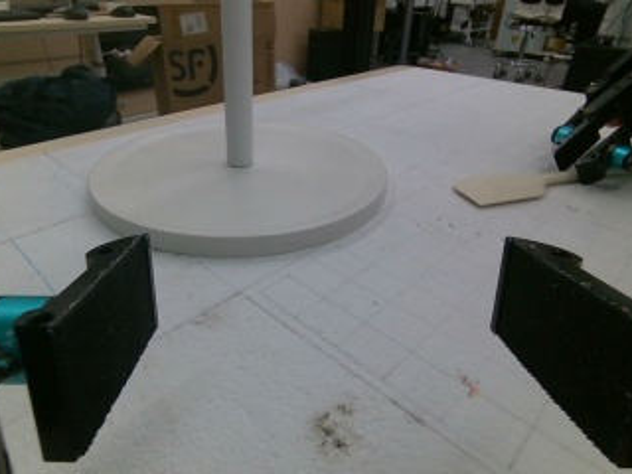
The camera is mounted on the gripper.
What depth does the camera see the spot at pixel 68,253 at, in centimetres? About 22.0 cm.
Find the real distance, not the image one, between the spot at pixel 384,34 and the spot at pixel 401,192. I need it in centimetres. About 371.4 cm.
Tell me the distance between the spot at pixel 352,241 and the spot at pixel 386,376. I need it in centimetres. About 9.6 cm.
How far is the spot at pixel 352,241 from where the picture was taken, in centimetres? About 24.7 cm.
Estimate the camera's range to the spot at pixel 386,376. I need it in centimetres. About 16.5 cm.
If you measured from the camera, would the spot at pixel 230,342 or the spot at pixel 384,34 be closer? The spot at pixel 230,342.
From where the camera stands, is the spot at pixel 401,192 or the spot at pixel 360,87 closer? The spot at pixel 401,192.
